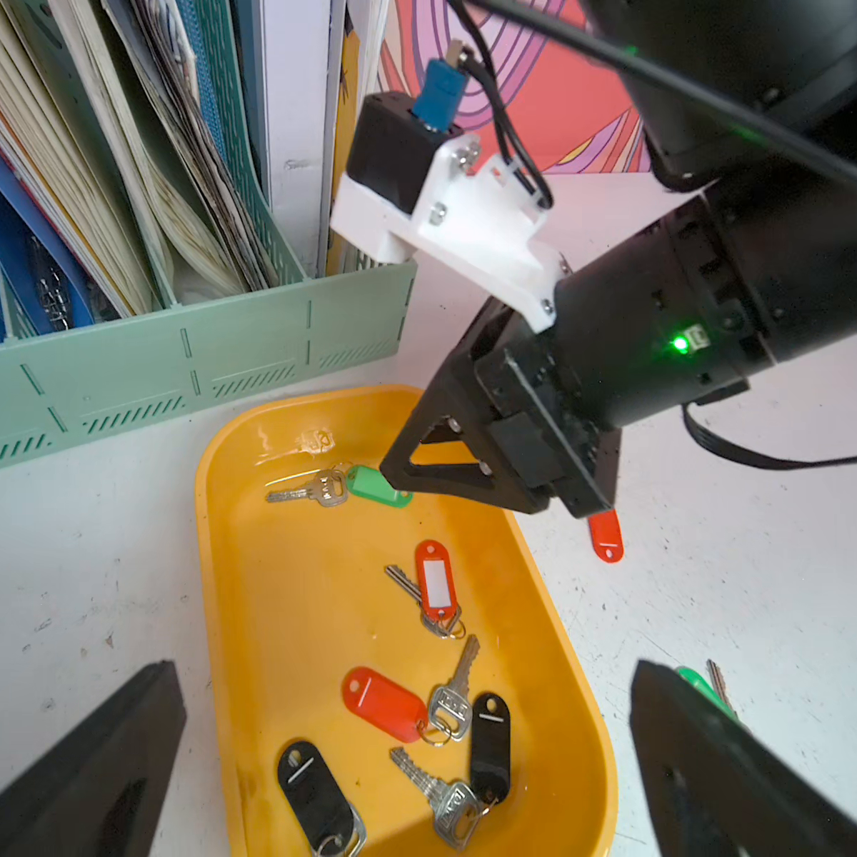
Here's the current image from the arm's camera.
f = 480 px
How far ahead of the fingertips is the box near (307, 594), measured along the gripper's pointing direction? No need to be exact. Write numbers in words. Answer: Fifteen centimetres
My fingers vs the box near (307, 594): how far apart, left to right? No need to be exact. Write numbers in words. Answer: Left six centimetres
